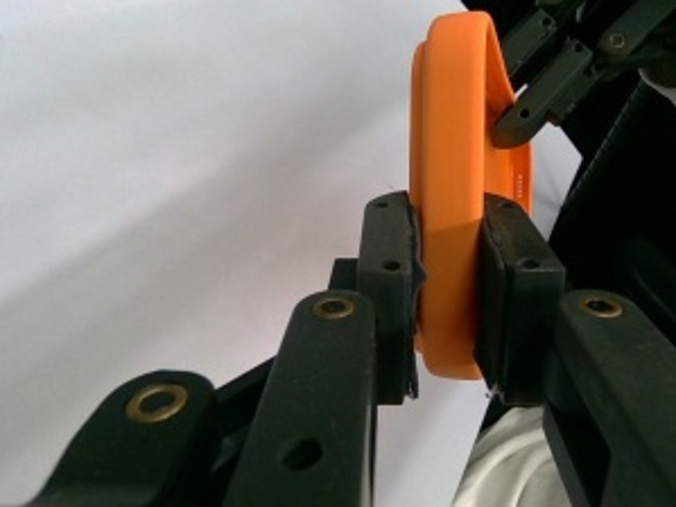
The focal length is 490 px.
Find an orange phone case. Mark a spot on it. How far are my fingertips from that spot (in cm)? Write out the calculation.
Where the fingertips would meet: at (453, 263), depth ~ 11.2 cm
Orange phone case: at (460, 168), depth ~ 10.0 cm
Ahead = object depth - fingertip depth = 10.0 - 11.2 = -1.2 cm
Right of the fingertips ~ 0.0 cm
Down from the fingertips ~ -2.0 cm
Distance = sqrt(ahead**2 + right**2 + down**2) = sqrt((-1.2)**2 + 0.0**2 + (-2.0)**2) = 2.3 cm
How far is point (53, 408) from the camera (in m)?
0.14
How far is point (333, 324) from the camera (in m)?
0.07
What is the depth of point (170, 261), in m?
0.18
